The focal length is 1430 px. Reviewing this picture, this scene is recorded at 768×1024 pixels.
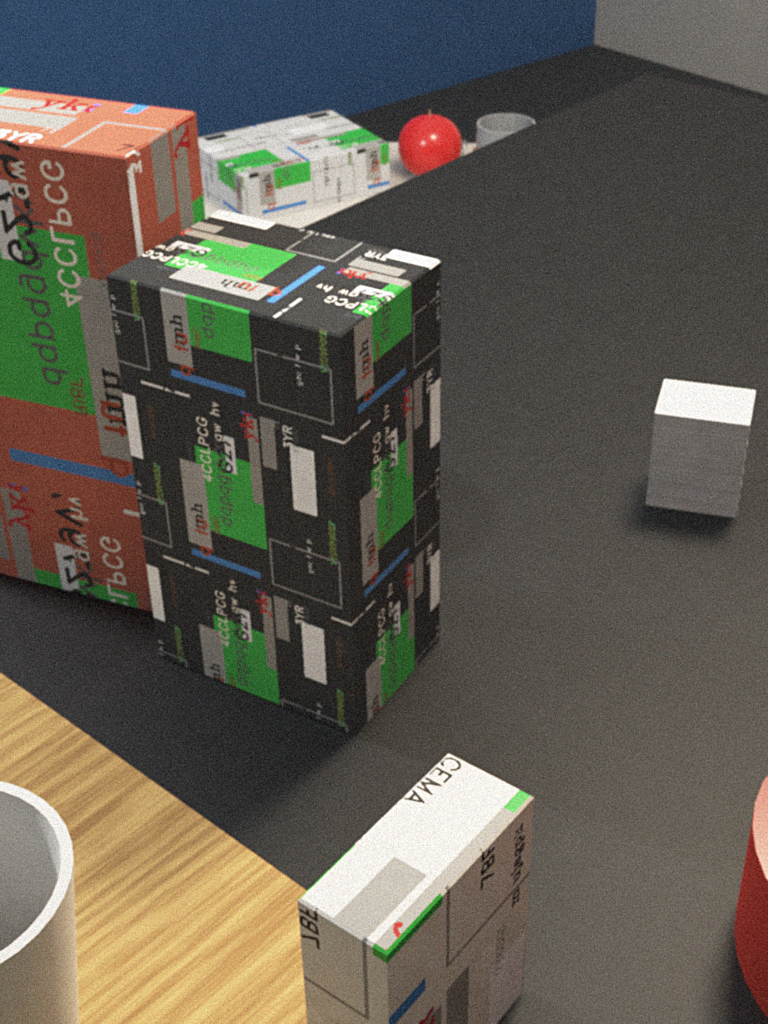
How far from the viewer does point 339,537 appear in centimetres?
49.3

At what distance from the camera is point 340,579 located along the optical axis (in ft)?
1.651

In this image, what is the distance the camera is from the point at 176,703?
0.561 meters

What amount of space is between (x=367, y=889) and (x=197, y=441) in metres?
0.193

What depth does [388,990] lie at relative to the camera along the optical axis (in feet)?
1.189

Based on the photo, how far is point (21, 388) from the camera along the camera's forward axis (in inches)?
22.32

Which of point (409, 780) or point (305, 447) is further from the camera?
point (409, 780)

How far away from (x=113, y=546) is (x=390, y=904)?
0.270 meters

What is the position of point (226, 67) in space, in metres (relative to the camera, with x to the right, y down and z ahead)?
(-0.374, -1.055, 3.397)

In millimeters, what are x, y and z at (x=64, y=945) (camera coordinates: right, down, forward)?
(-83, 112, 370)

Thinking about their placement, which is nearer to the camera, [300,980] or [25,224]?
[300,980]

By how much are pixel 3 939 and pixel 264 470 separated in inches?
6.85

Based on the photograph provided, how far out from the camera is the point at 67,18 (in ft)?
10.120

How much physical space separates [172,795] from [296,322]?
18.2 cm

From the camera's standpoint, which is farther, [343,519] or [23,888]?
[343,519]

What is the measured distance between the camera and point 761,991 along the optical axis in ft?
1.434

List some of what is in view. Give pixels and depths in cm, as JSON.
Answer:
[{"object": "block", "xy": [699, 447], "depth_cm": 64.4}]

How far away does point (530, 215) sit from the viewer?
37.59 inches
